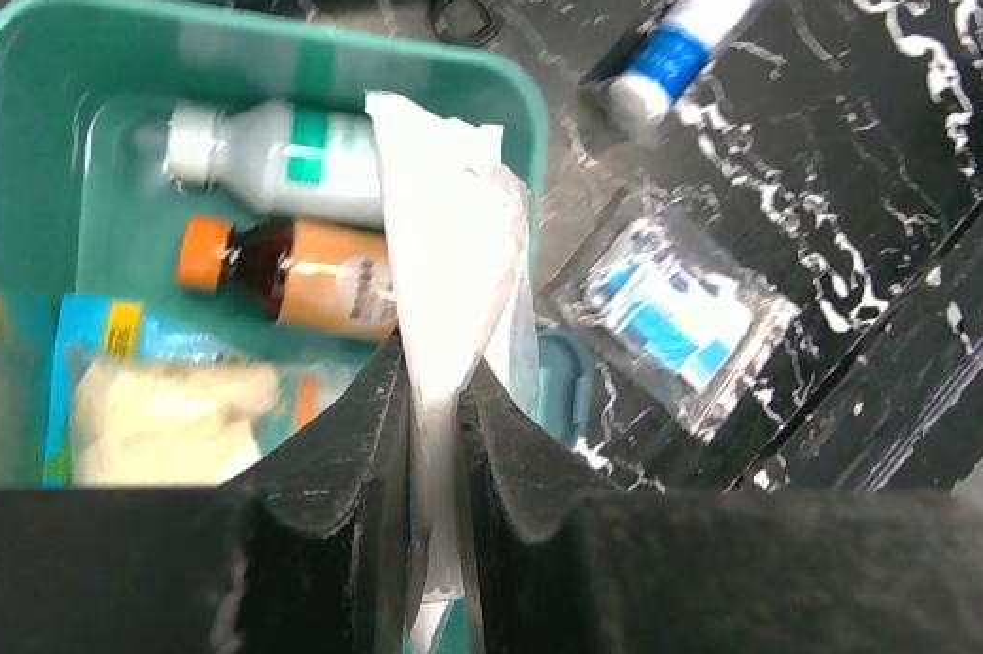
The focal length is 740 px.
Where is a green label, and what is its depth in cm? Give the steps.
Pixel: (309, 137)
Edges: (303, 185), (311, 108)
Apparent size = sqrt((311 - 303)**2 + (185 - 108)**2) = 77 px
Physical size ~ 3.1 cm
Distance from the camera = focal length * physical size / apparent size = 740 * 3.1 / 77 = 29.8 cm
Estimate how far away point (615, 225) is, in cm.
37.8
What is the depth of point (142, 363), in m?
0.280
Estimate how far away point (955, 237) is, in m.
0.454
